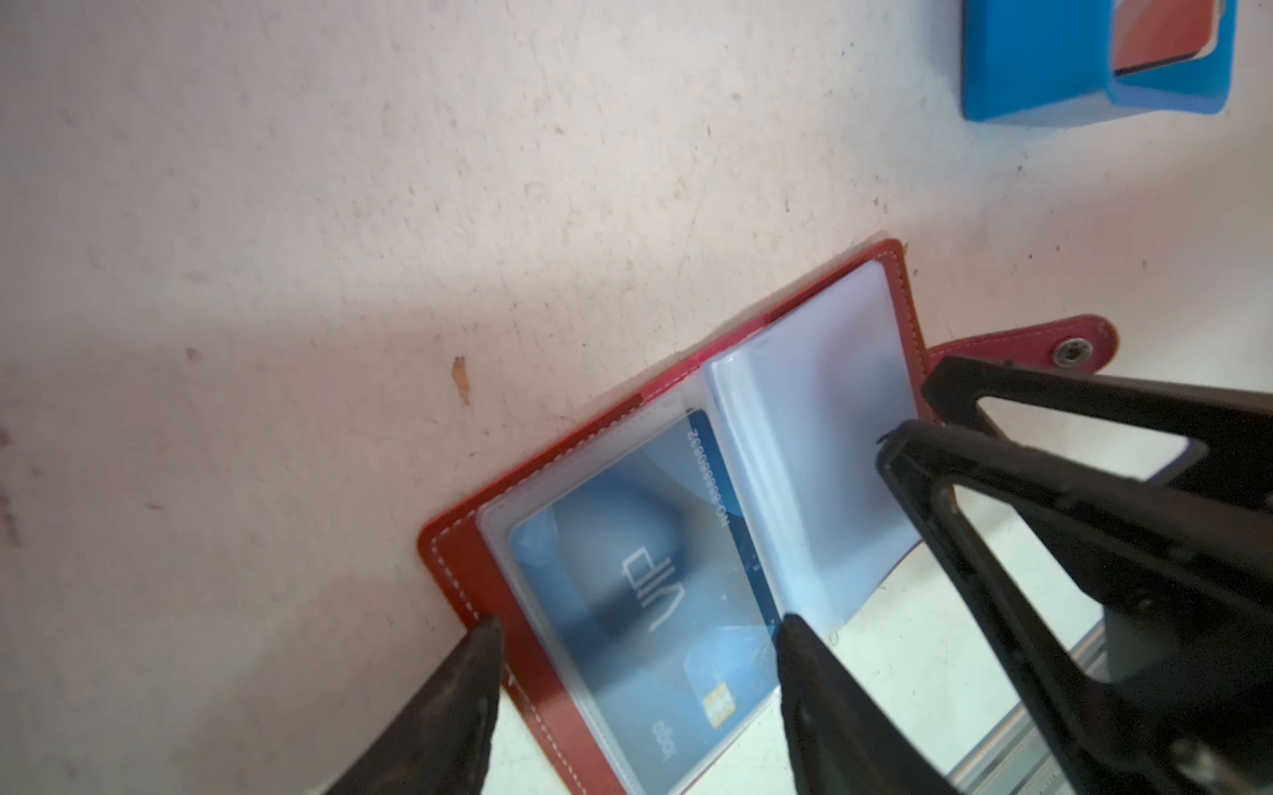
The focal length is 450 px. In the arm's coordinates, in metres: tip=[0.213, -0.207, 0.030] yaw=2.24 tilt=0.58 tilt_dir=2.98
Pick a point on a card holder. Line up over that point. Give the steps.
Card holder: pixel (459, 571)
Going straight down, the gripper lands at: (606, 606)
Error right in the picture ≈ -0.033 m
Error up in the picture ≈ 0.013 m
Picture right, in the arm's axes = (cos(yaw), sin(yaw)) = (cos(2.24), sin(2.24)) = (-0.620, 0.784)
Picture up, in the arm's axes = (-sin(yaw), cos(yaw)) = (-0.784, -0.620)
Move = error right * picture right + error up * picture up = -0.033 * (-0.620, 0.784) + 0.013 * (-0.784, -0.620) = (0.010, -0.034) m
New position = tip + move = (0.213, -0.207) + (0.010, -0.034) = (0.223, -0.241) m
Distance to move = sqrt(0.010^2 + (-0.034)^2) = 0.035 m
Lined up before moving (within 0.02 m)? 0.035 >= 0.02, so no
